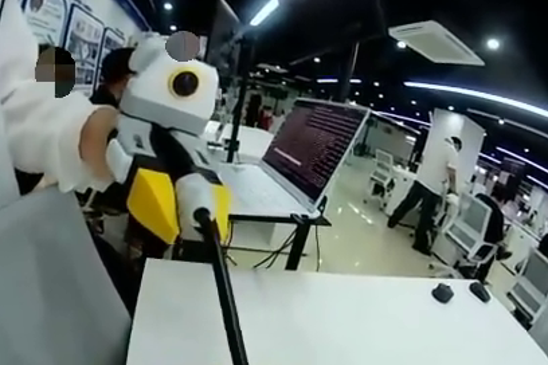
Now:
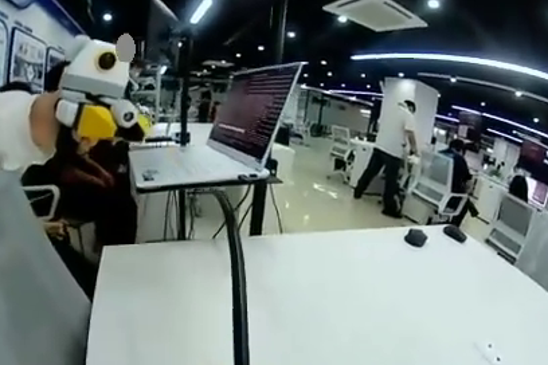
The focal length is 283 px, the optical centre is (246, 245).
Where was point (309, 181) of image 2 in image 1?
[345, 200]
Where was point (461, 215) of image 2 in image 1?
[488, 263]
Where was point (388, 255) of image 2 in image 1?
[413, 308]
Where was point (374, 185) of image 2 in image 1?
[408, 217]
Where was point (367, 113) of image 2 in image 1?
[412, 140]
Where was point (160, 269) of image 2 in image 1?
[200, 292]
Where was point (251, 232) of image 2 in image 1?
[287, 266]
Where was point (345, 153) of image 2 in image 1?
[386, 180]
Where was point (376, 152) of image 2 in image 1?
[416, 185]
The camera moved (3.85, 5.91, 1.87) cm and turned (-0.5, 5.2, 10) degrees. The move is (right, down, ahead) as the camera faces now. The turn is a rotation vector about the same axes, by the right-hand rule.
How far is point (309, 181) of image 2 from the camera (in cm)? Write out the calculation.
Match in image 1: (345, 200)
Lens distortion: small
Corrected for the turn = (345, 200) rotated by (0.5, -5.2, -10) degrees = (308, 185)
Parallax in y = 185 - 181 = 4 px, too small to triangulate
Estimated depth ≈ 433.3 cm
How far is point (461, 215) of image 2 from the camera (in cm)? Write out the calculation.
Match in image 1: (488, 263)
Lens distortion: too large to triangulate
Estimated depth ≈ 245.6 cm
